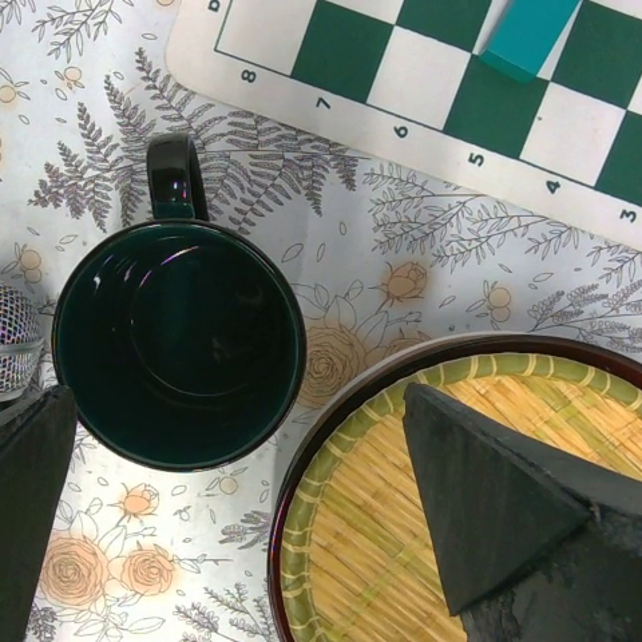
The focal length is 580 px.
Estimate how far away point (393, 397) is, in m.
0.227
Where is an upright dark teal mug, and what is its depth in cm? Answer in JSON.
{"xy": [179, 345], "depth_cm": 28.0}
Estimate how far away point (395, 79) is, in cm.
26.3
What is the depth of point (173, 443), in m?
0.216
